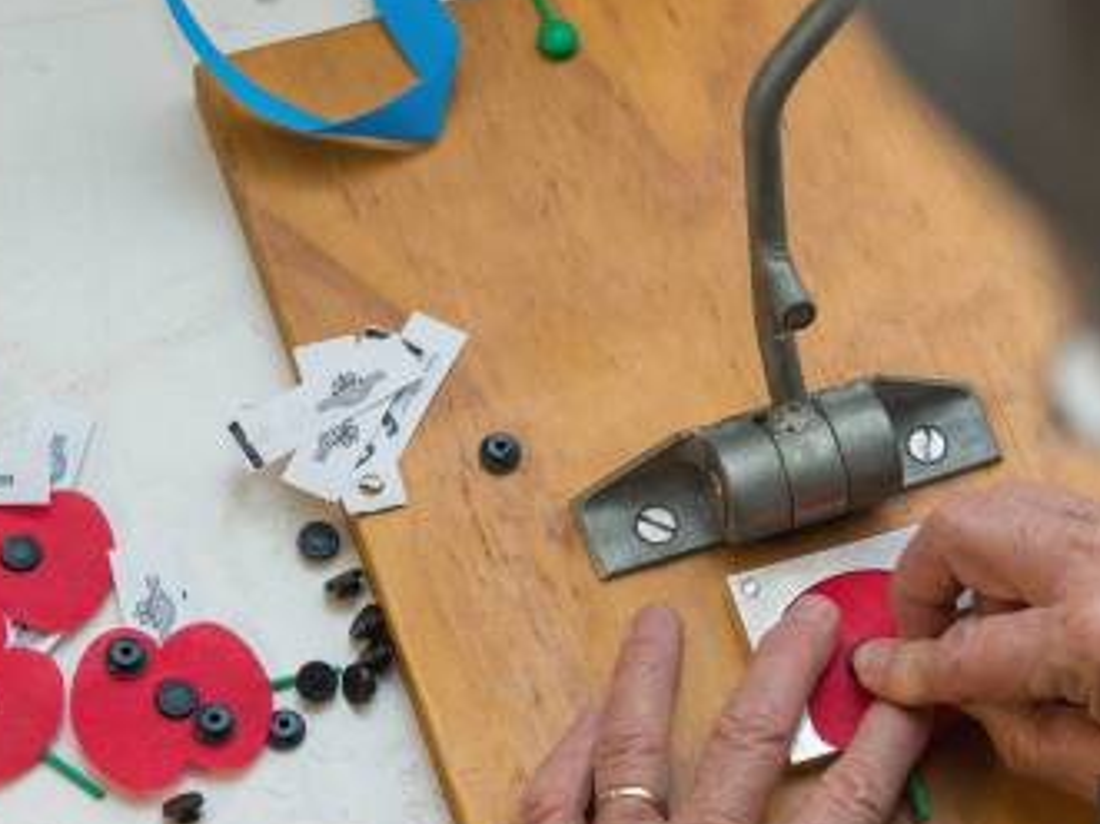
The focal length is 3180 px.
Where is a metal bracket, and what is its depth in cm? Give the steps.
Position in the image: (782, 470)
Opposite edges: (583, 529), (982, 410)
Size in pixels = √((982 − 583)² + (529 − 410)²) = 416 px
True size ≈ 9.0 cm
Distance = focal length × true size ÷ size in pixels = 3180 × 9.0 ÷ 416 = 68.8 cm
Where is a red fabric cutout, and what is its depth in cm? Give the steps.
Position in the image: (157, 735)
Opposite edges: (74, 729), (270, 682)
Size in pixels = √((270 − 74)² + (729 − 682)²) = 202 px
True size ≈ 4.3 cm
Distance = focal length × true size ÷ size in pixels = 3180 × 4.3 ÷ 202 = 67.7 cm
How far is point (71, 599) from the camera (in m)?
0.690
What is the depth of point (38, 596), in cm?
68.9
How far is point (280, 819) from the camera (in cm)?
67.7
